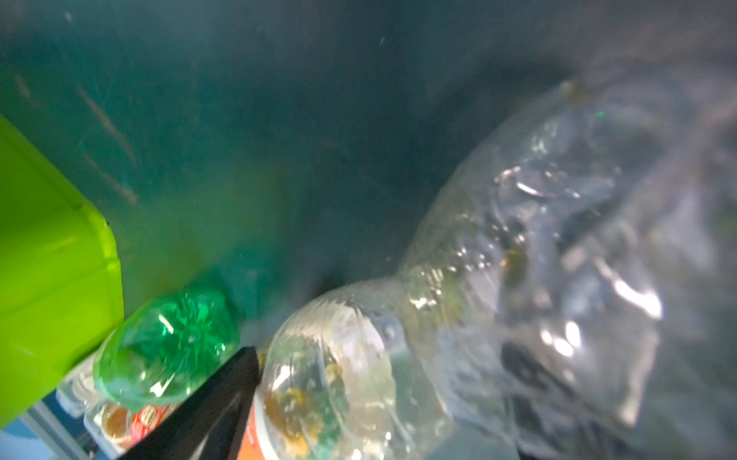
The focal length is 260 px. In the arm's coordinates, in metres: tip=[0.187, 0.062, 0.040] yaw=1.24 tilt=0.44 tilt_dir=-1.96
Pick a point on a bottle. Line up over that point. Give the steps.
Bottle: pixel (177, 339)
Spot straight below the gripper: (393, 302)
Gap right in the picture ~ -0.116 m
Gap up in the picture ~ -0.040 m
Picture right, in the arm's axes = (cos(yaw), sin(yaw)) = (cos(1.24), sin(1.24)) = (0.325, 0.946)
Picture up, in the arm's axes = (-sin(yaw), cos(yaw)) = (-0.946, 0.325)
Move = gap right * picture right + gap up * picture up = -0.116 * (0.325, 0.946) + (-0.040) * (-0.946, 0.325) = (0.000, -0.123) m
New position = tip + move = (0.187, 0.062) + (0.000, -0.123) = (0.187, -0.061) m
Length of the move = sqrt(0.000**2 + (-0.123)**2) = 0.123 m
Lined up to begin with (within 0.02 m)? 0.123 >= 0.02, so no
